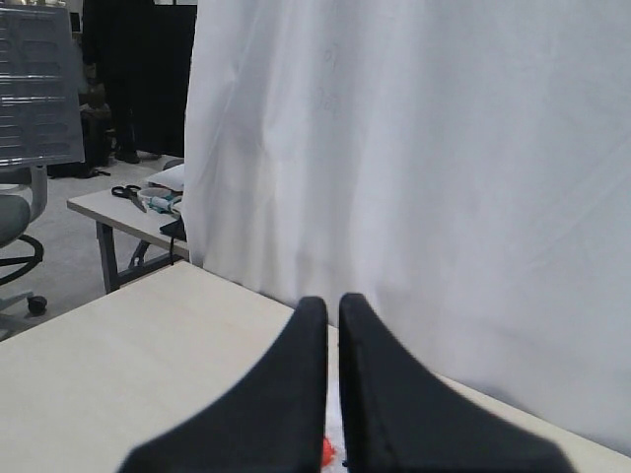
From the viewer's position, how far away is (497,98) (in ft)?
2.166

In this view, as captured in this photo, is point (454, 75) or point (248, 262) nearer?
point (454, 75)

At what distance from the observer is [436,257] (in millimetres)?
775

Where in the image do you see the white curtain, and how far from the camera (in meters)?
(327,97), 0.802 meters

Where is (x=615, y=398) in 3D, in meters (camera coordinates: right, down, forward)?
(0.420, 0.254, 0.683)

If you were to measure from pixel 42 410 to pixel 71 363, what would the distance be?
101 mm

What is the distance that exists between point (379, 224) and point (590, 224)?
30.5 cm

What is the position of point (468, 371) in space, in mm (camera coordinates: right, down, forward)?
(252, 251, 798)

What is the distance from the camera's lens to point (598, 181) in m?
0.623

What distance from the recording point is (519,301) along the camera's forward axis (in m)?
0.721

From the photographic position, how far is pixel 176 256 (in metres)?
1.228

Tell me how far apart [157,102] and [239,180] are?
0.675 m

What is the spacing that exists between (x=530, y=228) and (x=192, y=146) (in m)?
0.648

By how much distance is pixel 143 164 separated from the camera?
3.888 m

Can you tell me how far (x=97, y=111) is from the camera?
3.593 m

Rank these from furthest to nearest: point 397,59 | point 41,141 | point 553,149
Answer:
point 41,141 → point 397,59 → point 553,149

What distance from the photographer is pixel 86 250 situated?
252.5cm

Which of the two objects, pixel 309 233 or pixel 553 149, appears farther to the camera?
pixel 309 233
